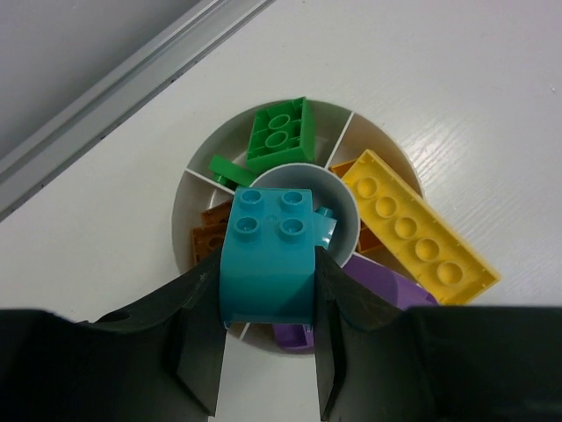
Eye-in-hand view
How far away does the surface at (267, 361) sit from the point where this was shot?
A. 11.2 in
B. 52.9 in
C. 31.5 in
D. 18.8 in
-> A.
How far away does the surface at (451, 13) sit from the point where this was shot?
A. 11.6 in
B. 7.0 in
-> A.
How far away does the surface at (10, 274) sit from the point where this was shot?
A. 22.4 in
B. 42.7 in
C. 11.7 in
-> C.
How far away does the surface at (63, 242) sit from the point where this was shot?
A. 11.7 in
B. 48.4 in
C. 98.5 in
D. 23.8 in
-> A.
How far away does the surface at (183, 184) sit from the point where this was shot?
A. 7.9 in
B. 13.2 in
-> A.
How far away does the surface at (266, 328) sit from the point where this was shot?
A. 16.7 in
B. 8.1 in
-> B.
